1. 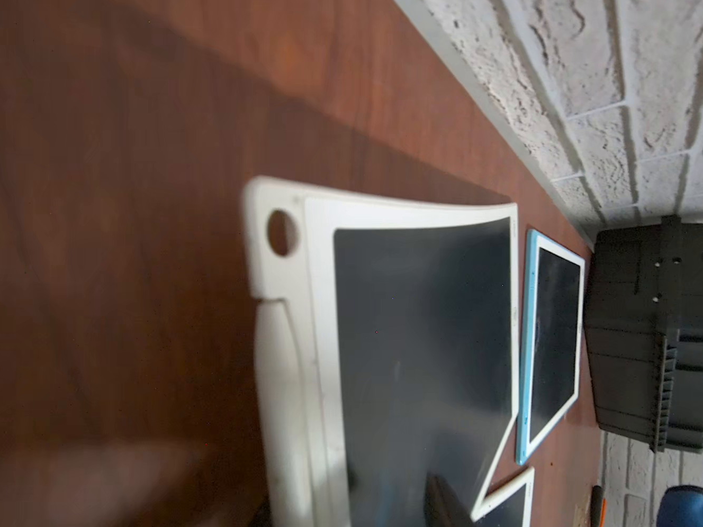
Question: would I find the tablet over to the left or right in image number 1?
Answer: right

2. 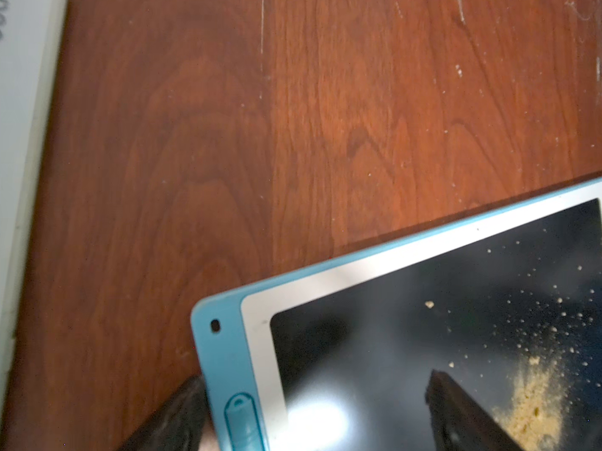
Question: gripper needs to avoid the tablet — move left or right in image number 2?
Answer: left

